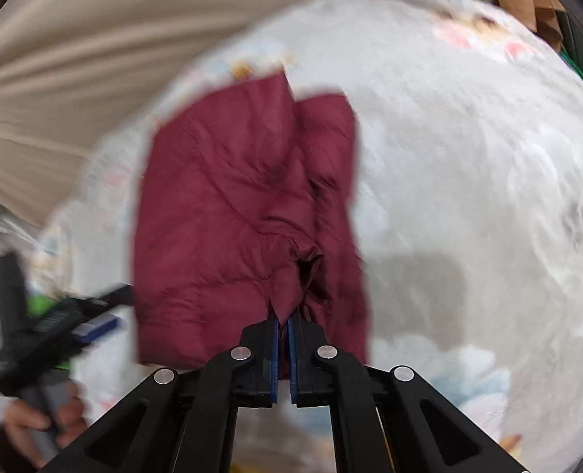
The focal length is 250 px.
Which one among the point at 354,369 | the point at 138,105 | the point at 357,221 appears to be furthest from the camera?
the point at 138,105

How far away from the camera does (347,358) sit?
7.3cm

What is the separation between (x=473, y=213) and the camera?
19.5 cm

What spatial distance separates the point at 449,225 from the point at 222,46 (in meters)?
0.655

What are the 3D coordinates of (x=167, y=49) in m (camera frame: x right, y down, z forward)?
(-0.317, -0.495, 0.434)

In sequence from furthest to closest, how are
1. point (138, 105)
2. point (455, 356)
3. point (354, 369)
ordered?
point (138, 105) → point (455, 356) → point (354, 369)

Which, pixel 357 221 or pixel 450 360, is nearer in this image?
pixel 450 360

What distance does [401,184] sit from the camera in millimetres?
237

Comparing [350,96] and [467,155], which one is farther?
[350,96]

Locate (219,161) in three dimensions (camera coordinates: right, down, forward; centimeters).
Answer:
(-6.6, -7.0, 21.2)

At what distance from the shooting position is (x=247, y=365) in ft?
0.234

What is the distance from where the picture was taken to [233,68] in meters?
0.436

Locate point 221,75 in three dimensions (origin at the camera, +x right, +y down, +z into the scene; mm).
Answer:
(-153, -364, 446)

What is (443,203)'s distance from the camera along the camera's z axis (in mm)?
213

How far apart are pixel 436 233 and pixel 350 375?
19.7cm

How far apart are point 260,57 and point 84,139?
2.006 ft

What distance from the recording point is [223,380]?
0.061m

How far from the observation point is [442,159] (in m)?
0.221

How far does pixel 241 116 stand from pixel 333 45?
0.290m

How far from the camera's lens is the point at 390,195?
241 millimetres

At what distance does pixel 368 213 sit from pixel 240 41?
57.8 centimetres

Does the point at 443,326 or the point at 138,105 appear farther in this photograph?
the point at 138,105

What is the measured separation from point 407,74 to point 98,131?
0.824 metres
